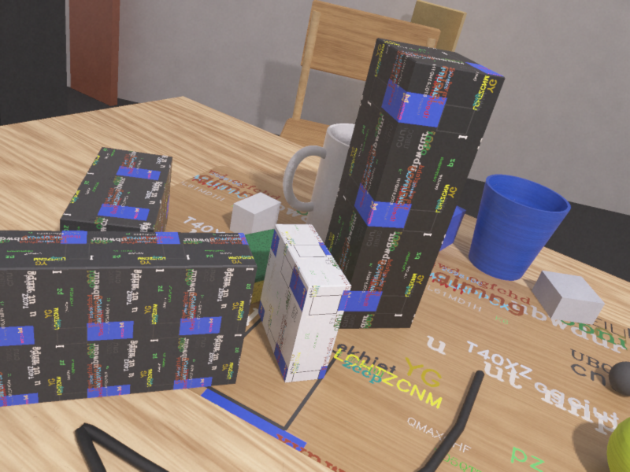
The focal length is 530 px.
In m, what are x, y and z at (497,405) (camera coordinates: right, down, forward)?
(0.134, 0.125, 0.388)

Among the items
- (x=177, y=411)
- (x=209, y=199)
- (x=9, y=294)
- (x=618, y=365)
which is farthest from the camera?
(x=209, y=199)

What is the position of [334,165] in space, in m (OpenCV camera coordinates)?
(0.019, -0.068, 0.511)

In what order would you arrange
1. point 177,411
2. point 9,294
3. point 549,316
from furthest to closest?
point 549,316 → point 177,411 → point 9,294

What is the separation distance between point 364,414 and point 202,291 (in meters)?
0.141

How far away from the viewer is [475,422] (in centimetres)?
36.9

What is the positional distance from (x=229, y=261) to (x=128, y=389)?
106 millimetres

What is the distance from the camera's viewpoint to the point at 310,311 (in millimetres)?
335

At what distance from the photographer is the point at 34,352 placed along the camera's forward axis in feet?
0.948

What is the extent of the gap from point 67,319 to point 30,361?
34 millimetres

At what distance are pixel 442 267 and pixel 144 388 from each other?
13.08 inches

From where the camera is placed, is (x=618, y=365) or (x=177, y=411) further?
(x=618, y=365)

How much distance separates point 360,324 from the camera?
1.410ft

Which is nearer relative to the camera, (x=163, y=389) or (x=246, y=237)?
(x=163, y=389)

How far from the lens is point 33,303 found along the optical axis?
0.273 m

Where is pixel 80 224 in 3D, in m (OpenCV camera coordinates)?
(-0.161, -0.008, 0.361)

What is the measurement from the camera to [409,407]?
368 millimetres

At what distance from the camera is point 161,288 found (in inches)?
11.55

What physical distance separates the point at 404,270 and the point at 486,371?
106 millimetres

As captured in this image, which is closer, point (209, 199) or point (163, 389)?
point (163, 389)

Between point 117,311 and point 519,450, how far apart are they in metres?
0.275

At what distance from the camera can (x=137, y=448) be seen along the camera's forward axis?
29.7 cm

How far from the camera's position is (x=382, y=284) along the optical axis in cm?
41.3
